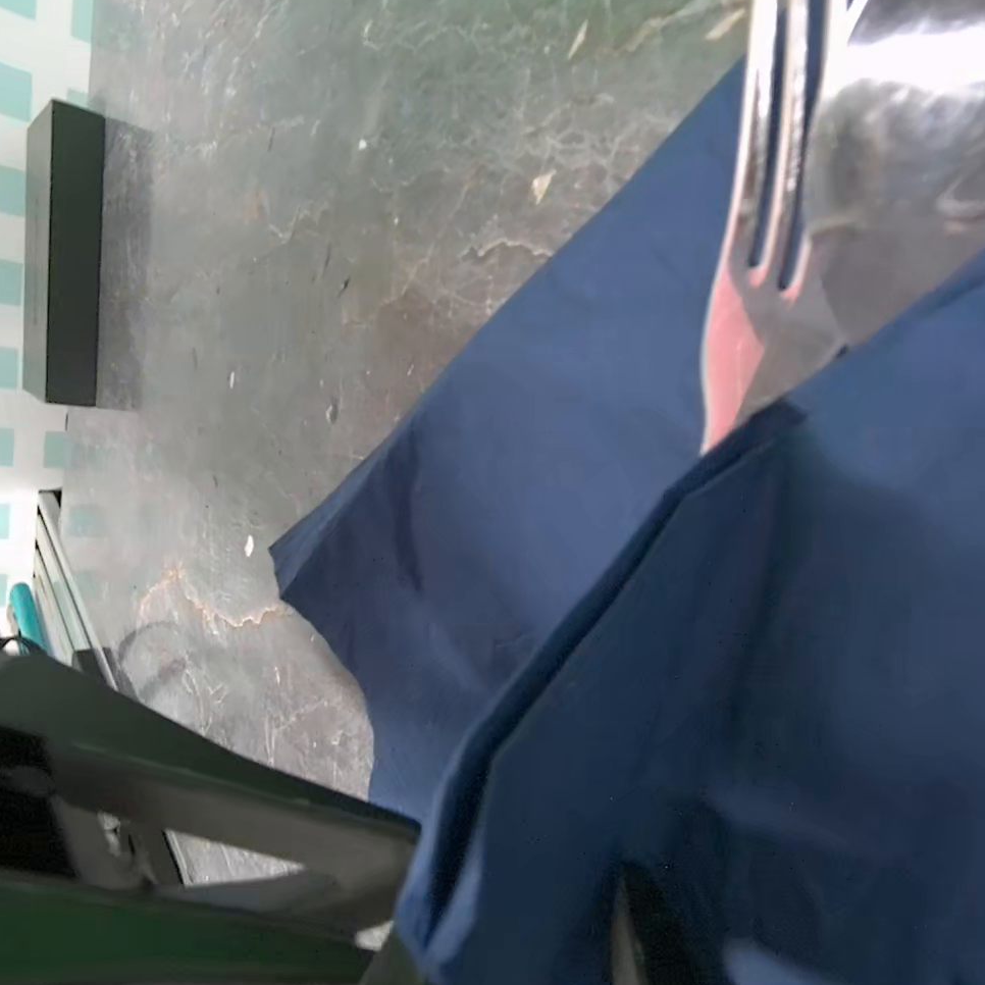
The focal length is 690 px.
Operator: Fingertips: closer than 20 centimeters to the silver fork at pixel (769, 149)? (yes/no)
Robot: Yes.
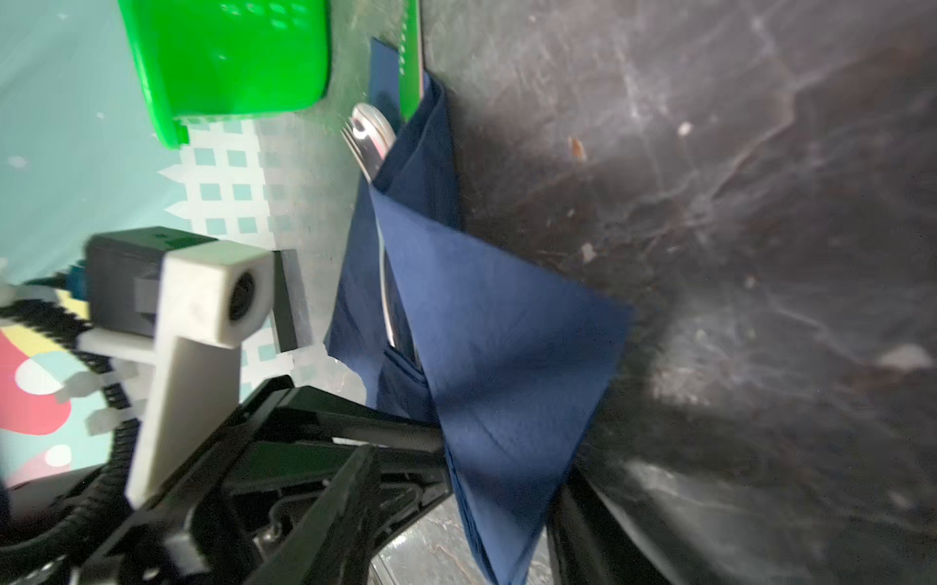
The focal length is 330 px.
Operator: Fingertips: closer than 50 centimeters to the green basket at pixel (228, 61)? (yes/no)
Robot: Yes.
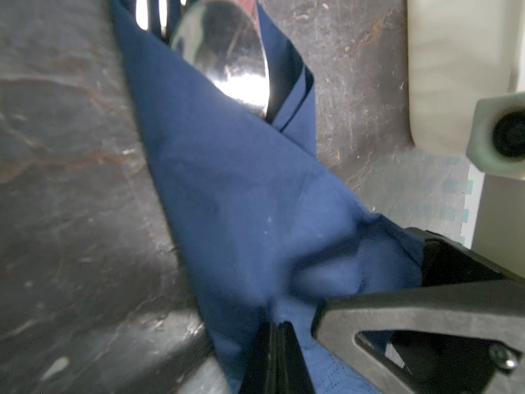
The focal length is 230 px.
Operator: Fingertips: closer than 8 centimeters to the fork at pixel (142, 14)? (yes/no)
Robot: No.
